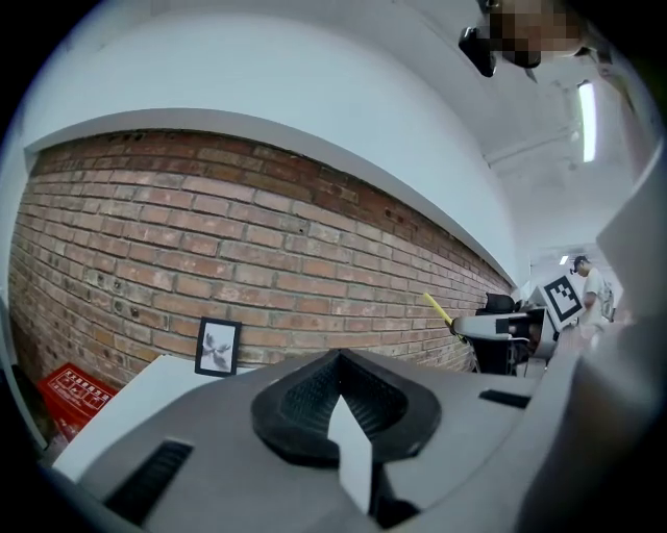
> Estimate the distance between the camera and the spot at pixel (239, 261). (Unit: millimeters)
about 400 millimetres
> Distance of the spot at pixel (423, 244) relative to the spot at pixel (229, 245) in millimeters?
about 813 millimetres
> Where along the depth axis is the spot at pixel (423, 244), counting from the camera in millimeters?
about 723 millimetres
